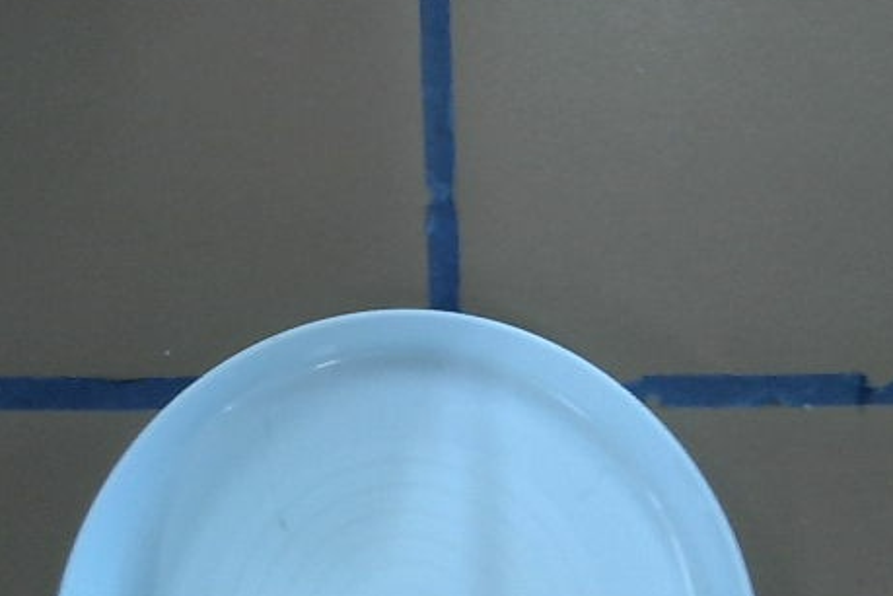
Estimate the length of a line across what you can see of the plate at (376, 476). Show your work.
Physical span ≈ 18.6 cm
Opposite edges: (85, 523), (725, 518)
Apparent span = √((725 − 85)² + (523 − 518)²) = 640 px
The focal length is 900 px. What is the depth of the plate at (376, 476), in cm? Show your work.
Depth = focal length × physical span / apparent span = 900 × 18.6 / 640 = 26.2 cm
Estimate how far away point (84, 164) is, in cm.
29.2
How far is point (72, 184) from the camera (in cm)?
29.1
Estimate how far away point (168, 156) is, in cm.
29.3
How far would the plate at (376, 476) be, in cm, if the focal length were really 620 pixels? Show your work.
Depth = focal length × physical span / apparent span = 620 × 18.6 / 640 = 18.0 cm
